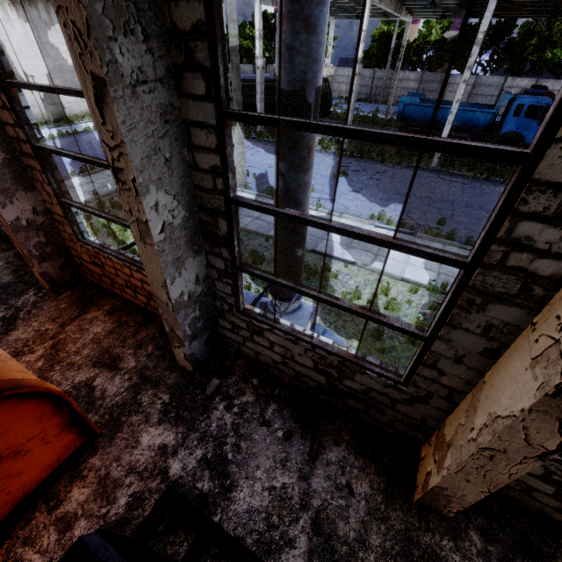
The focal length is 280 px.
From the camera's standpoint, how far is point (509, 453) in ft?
8.36

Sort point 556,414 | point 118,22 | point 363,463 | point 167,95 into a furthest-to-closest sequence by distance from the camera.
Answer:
point 363,463 → point 167,95 → point 118,22 → point 556,414

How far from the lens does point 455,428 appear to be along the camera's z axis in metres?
3.44

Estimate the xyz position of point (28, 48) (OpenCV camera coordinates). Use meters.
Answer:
(-18.88, -17.37, 21.02)

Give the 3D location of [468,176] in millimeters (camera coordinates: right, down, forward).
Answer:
(10863, -6029, 16281)

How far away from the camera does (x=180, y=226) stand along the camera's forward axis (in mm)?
3789

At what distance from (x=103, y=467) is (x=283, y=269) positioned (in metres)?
4.20

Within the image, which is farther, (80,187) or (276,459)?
(80,187)

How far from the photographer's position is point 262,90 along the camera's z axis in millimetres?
20688

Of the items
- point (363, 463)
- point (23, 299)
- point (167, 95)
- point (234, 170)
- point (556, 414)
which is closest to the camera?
point (556, 414)

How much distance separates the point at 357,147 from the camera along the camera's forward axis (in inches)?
807

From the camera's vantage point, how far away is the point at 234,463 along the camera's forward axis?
4277mm

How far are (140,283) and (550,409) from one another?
21.4ft

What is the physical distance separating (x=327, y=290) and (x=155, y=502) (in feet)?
19.4

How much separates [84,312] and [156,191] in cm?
498

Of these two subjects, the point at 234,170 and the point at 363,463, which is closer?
the point at 234,170

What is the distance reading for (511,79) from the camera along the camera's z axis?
105 ft

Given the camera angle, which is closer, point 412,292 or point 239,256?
point 239,256

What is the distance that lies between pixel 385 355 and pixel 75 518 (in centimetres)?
604

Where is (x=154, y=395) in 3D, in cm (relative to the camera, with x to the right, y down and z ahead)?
(-227, 207, 507)

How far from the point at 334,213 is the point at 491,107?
16.2 meters

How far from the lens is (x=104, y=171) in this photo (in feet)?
50.0

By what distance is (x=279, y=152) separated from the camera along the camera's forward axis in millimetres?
3963
